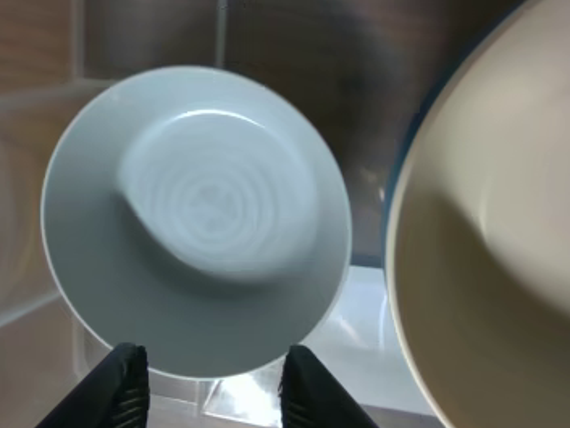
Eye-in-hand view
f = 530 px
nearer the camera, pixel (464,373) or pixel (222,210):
pixel (464,373)
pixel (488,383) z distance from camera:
194mm
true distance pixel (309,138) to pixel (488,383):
105mm
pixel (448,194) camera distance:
205mm
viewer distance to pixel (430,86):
233mm
